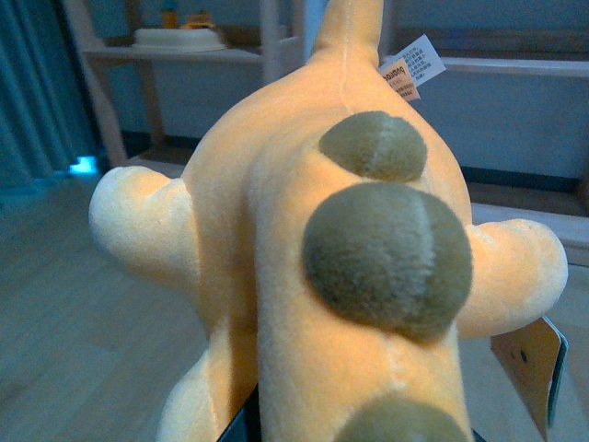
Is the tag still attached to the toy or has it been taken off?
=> The tag is still attached to the toy.
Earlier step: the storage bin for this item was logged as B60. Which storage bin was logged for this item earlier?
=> Bin B60
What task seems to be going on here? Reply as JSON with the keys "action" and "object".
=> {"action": "holding or moving", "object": "plush toy"}
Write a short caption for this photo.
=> Plush toy held above the floor
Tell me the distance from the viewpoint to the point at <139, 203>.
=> about 4.8 inches
